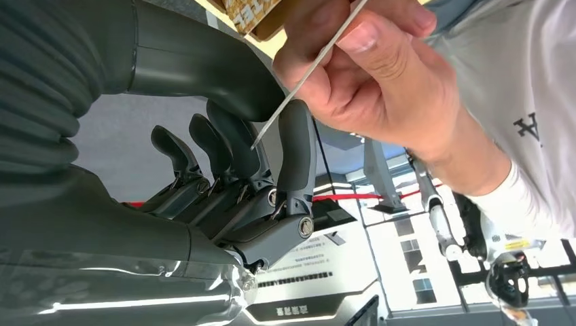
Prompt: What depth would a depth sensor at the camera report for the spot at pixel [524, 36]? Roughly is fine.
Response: 503 mm

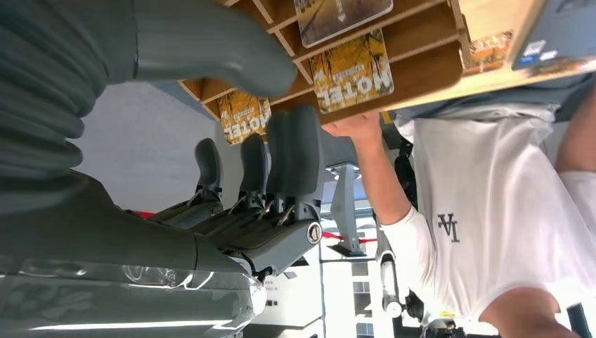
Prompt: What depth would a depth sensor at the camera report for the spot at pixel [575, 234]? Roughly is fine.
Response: 525 mm

